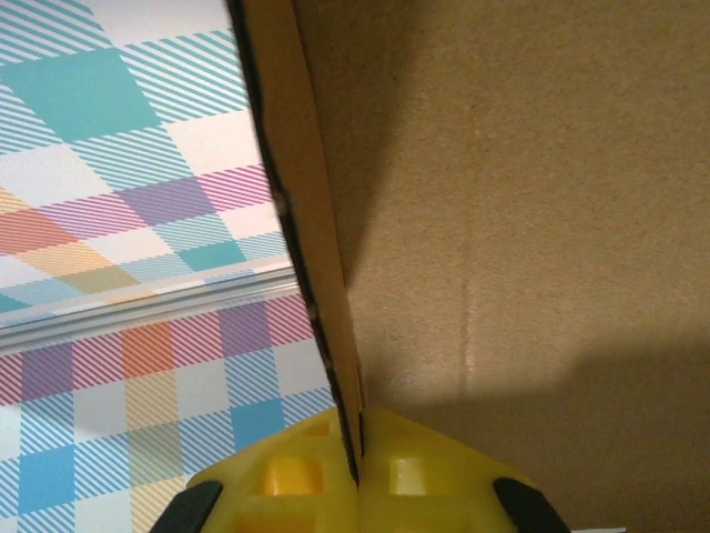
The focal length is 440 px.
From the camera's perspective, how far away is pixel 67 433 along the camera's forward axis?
2.362ft

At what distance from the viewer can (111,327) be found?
775 mm

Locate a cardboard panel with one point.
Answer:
(521,221)

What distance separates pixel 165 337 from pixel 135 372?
0.250 feet

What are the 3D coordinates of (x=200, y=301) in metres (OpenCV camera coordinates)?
(-0.267, 0.060, 0.776)

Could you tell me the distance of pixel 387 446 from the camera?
7.3cm

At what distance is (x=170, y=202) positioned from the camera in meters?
0.515

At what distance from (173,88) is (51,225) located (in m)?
0.269

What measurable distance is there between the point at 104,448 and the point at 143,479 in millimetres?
85

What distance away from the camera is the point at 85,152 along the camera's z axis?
40.8 centimetres

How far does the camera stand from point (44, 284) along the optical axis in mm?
642

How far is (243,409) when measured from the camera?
2.410ft

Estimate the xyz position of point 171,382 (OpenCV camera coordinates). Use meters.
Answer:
(-0.308, 0.197, 0.749)

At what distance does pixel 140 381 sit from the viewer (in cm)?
74.9

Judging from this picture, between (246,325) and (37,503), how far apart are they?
0.422 m

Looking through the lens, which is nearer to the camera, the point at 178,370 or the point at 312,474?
the point at 312,474

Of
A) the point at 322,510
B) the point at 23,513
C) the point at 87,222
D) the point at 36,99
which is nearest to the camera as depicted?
the point at 322,510

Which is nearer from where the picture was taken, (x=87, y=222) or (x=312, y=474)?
(x=312, y=474)
